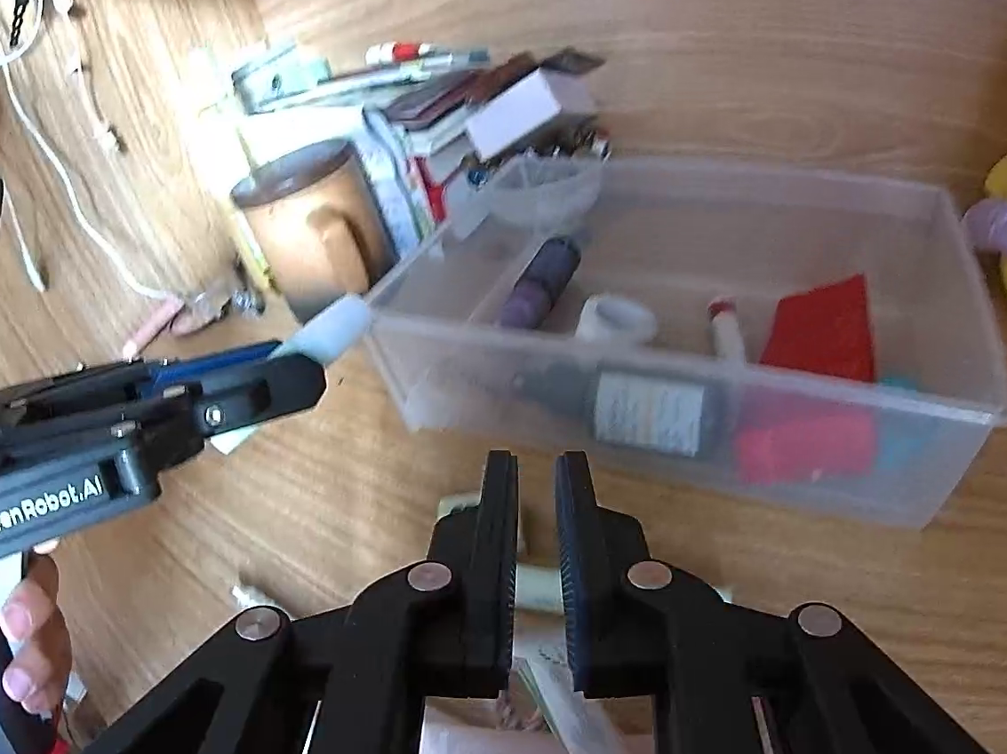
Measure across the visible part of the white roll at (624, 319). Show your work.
Real size ≈ 3.8 cm
Opposite edges: (578, 316), (656, 322)
Size in pixels = √((656 − 578)² + (322 − 316)²) = 78 px
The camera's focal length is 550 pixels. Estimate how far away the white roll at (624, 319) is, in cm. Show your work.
Depth = focal length × real size / size in pixels = 550 × 3.8 / 78 = 26.8 cm
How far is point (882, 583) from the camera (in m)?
0.158
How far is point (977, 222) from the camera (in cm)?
21.8
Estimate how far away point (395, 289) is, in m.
0.249
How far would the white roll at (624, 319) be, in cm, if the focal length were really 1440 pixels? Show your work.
Depth = focal length × real size / size in pixels = 1440 × 3.8 / 78 = 70.2 cm
